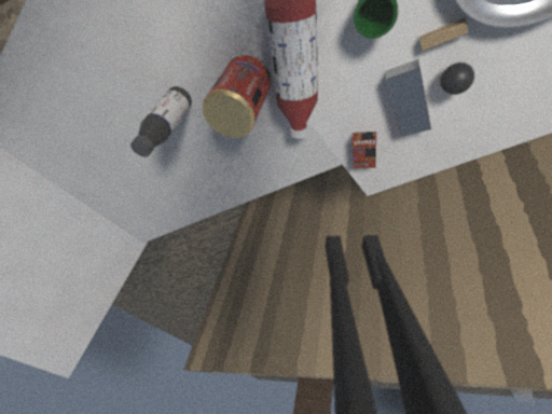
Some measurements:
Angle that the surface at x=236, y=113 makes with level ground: 0 degrees
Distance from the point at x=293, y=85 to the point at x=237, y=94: 3.1 inches
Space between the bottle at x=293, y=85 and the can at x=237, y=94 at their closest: 0.5 inches
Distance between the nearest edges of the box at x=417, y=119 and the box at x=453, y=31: 0.6 inches
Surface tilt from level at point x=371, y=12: 0 degrees
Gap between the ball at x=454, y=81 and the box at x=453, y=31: 1.2 inches
